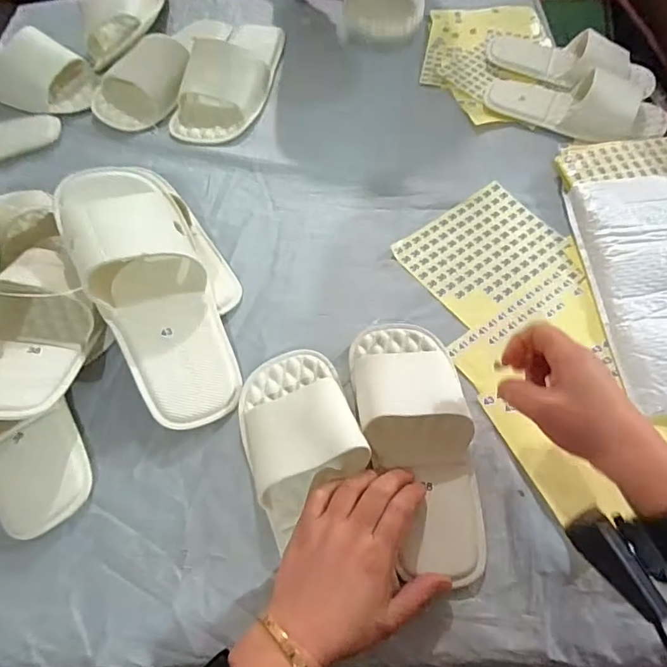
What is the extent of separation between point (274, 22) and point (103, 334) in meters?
0.61

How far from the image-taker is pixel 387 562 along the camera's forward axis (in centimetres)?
34.6

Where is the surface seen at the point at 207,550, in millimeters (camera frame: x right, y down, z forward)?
(-104, 180, 400)

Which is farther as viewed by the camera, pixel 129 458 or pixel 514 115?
pixel 514 115

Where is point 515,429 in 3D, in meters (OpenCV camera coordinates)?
(0.163, 0.086, 0.433)

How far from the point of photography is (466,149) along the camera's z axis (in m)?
0.62

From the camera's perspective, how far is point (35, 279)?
44.3cm

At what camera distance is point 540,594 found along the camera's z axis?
1.225 ft

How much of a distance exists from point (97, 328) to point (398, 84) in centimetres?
52.8

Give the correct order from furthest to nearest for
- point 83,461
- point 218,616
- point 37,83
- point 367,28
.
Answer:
point 37,83, point 367,28, point 83,461, point 218,616

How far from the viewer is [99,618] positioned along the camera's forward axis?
37.7 cm

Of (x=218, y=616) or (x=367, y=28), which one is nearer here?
(x=218, y=616)

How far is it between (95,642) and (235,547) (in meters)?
0.12

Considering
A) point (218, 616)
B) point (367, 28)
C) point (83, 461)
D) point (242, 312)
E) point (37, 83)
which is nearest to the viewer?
point (218, 616)

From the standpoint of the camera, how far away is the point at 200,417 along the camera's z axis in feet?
1.45

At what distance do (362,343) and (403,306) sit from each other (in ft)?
0.23

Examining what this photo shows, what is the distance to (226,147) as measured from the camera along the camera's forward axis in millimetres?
636

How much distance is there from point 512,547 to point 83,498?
363 millimetres

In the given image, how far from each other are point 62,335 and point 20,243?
18.5cm

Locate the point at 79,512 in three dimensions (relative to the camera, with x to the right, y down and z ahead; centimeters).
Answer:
(-21.8, 15.4, 41.4)

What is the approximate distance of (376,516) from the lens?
359 mm

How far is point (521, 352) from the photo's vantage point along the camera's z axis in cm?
38.4

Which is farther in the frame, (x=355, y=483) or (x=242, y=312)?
(x=242, y=312)
